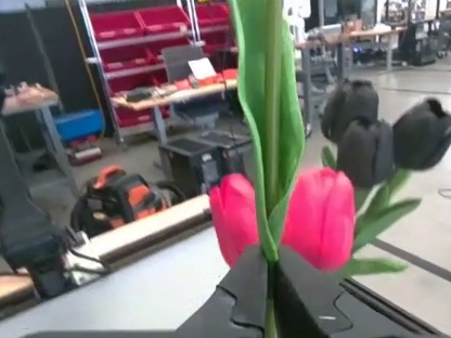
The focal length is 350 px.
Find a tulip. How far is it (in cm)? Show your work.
Position in the image: (426, 128)
Opposite edges: (398, 119), (445, 153)
Apparent span = sqrt((445 - 398)^2 + (153 - 119)^2) = 58 px
Physical span: about 3.7 cm
Distance = focal length * physical span / apparent span = 350 * 3.7 / 58 = 22.3 cm
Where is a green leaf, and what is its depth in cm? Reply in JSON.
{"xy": [402, 207], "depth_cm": 24.5}
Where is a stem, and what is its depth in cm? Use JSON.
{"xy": [272, 91], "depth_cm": 8.8}
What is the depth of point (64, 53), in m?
3.880
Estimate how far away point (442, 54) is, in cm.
608.0
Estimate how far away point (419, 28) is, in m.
5.848
